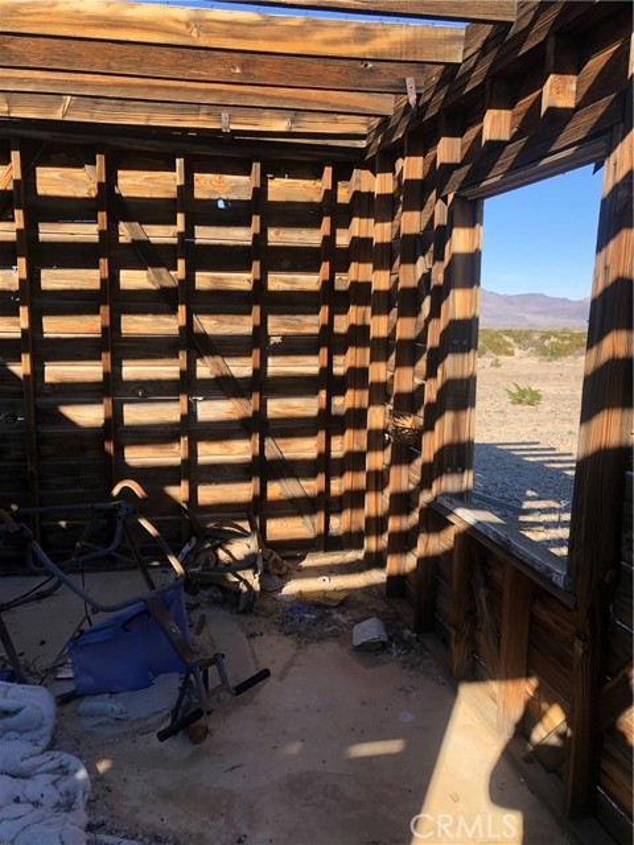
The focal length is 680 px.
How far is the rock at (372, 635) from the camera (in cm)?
298.9
